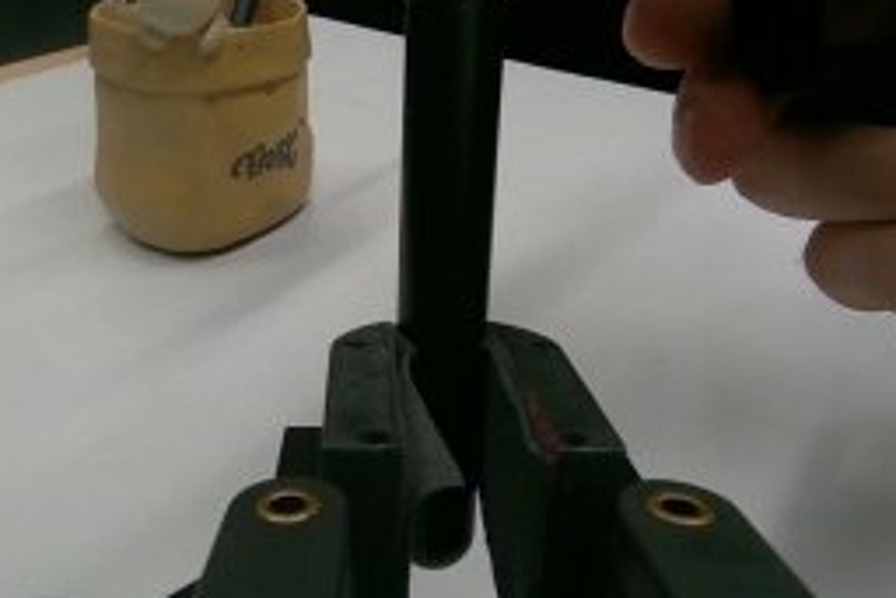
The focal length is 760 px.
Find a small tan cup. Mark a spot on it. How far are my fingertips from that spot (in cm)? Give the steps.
Where the fingertips would meet: at (429, 404), depth ≈ 11.4 cm
Small tan cup: at (201, 113), depth ≈ 25.0 cm
Ahead = object depth - fingertip depth = 25.0 - 11.4 = 13.6 cm
Right of the fingertips ≈ -6.3 cm
Down from the fingertips ≈ -8.7 cm
Straight-line distance = √(ahead² + right² + down²) = √(13.6² + (-6.3)² + (-8.7)²) = 17.3 cm
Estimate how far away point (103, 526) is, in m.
0.18
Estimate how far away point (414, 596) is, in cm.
17.0
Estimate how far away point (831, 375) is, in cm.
23.4
